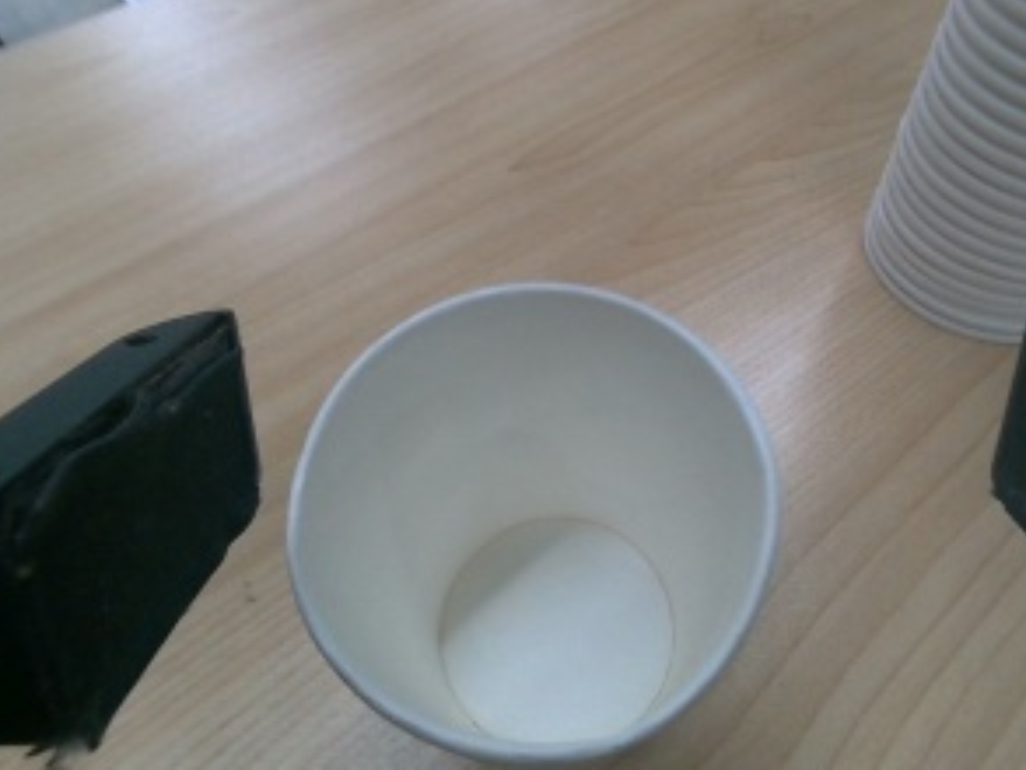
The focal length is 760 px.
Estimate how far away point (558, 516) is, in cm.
19.0
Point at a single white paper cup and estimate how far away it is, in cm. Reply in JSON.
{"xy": [537, 509], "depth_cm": 18.6}
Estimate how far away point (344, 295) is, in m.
0.24
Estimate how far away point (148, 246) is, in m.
0.25
